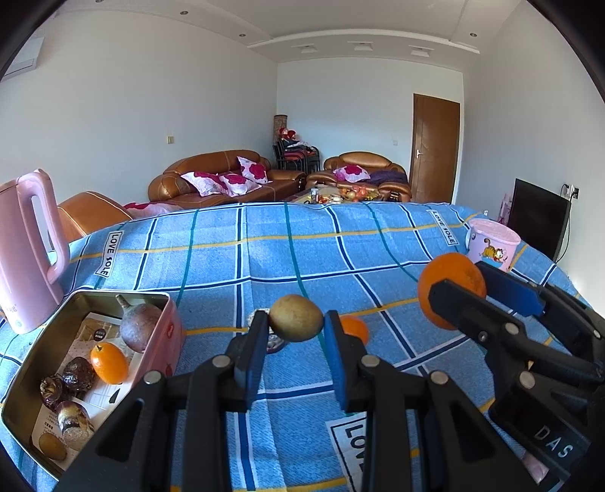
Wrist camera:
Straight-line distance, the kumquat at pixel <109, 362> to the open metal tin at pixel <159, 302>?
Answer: 8.1cm
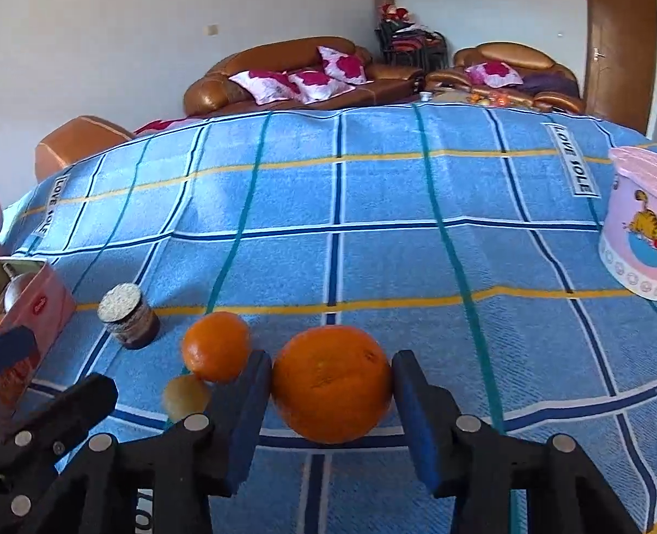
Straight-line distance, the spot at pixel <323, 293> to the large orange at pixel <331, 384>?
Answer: 10.0cm
